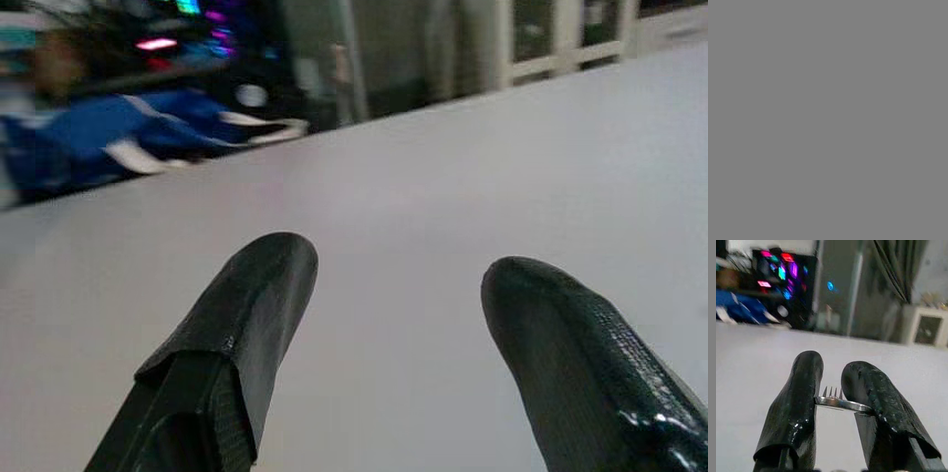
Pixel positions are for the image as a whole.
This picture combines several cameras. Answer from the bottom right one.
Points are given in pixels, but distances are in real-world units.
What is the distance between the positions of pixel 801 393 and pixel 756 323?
36.25 inches

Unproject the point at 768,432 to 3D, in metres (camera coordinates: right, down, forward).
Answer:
(-0.020, 0.024, 0.061)

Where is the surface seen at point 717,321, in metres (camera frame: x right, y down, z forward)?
(-0.471, -0.142, 0.775)

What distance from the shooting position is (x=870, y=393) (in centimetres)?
7.1

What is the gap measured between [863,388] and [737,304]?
96.6cm

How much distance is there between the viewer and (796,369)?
0.273 feet

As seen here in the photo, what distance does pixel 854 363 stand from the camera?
0.092m

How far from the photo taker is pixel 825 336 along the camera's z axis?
0.773 m

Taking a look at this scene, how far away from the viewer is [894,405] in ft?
0.215

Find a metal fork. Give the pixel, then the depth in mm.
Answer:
(834, 401), 67 mm

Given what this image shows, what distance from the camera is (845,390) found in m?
0.097

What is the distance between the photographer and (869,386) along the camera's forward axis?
7.4 centimetres

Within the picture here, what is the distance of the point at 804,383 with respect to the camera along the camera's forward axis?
71 mm

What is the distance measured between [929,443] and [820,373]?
48mm
